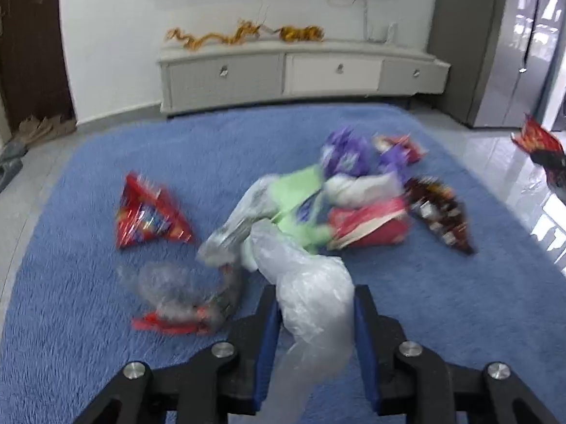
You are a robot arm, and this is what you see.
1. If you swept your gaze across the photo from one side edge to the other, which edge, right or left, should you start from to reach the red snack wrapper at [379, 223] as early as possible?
right
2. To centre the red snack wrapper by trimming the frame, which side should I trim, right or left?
left
